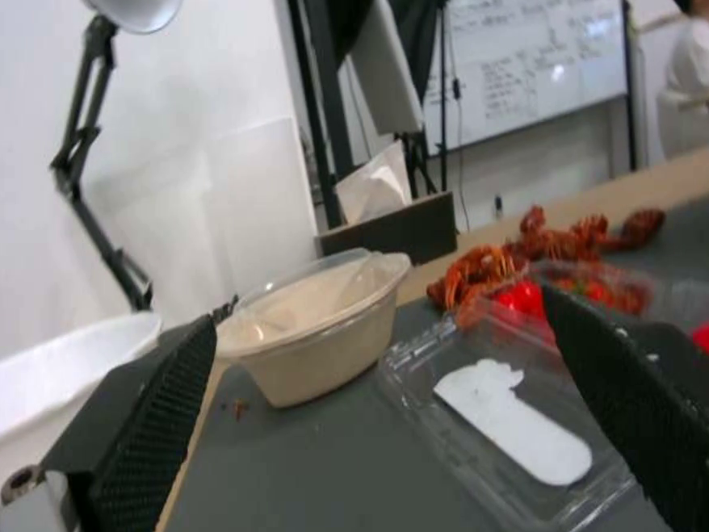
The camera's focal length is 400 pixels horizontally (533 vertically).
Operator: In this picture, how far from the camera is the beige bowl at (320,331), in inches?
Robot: 12.5 in
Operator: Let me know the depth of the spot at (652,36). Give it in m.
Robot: 2.720 m
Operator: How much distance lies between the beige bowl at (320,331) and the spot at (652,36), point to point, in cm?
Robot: 337.3 cm
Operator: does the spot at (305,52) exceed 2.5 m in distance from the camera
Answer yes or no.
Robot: no
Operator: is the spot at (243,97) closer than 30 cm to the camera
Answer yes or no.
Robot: no
